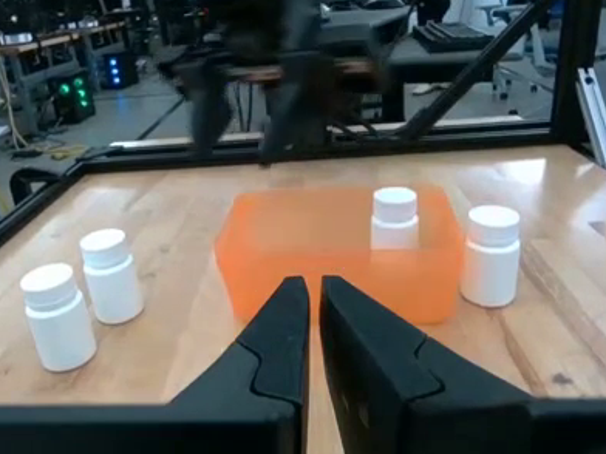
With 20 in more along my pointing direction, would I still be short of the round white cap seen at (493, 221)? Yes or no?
no
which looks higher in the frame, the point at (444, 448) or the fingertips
In the frame, the fingertips appear higher than the point at (444, 448).
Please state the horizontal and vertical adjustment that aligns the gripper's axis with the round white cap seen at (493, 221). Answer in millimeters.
The sideways and vertical offset from the gripper's axis to the round white cap seen at (493, 221) is 159 mm to the right and 82 mm down.
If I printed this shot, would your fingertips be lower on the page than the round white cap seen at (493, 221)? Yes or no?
Yes.
